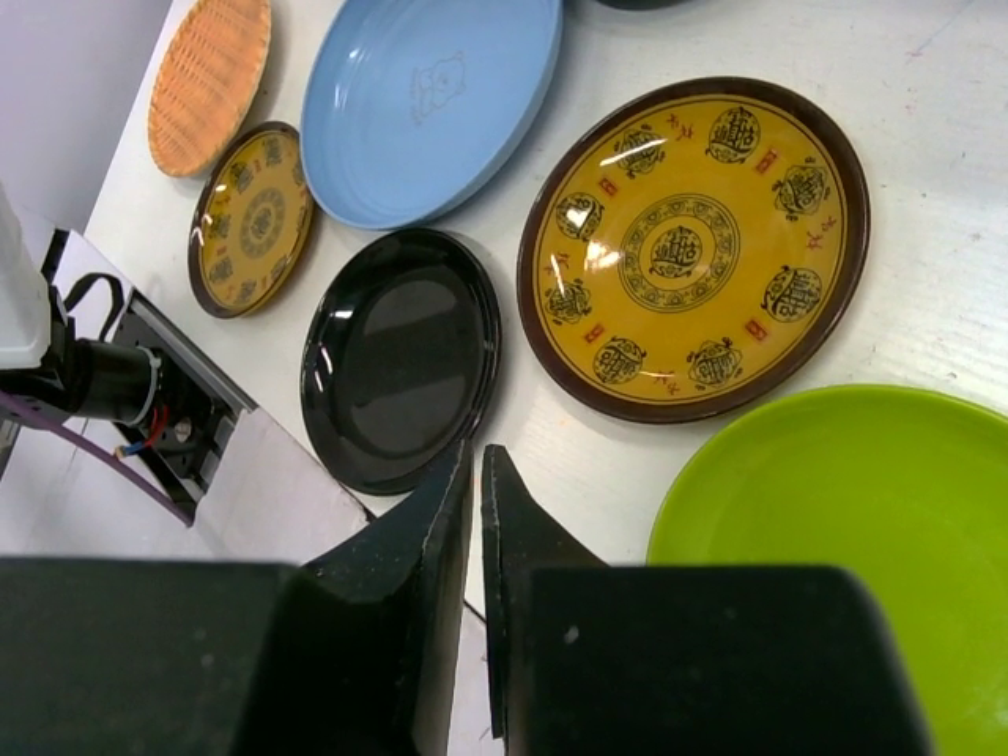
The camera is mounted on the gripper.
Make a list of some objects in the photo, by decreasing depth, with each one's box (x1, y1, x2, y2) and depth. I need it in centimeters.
1. orange woven basket: [148, 0, 271, 176], 54.2 cm
2. yellow patterned plate: [189, 123, 315, 318], 47.5 cm
3. blue plate: [301, 0, 562, 230], 38.9 cm
4. black plate: [301, 230, 501, 495], 35.8 cm
5. yellow patterned plate: [518, 79, 869, 422], 26.7 cm
6. green plate: [649, 386, 1008, 754], 20.9 cm

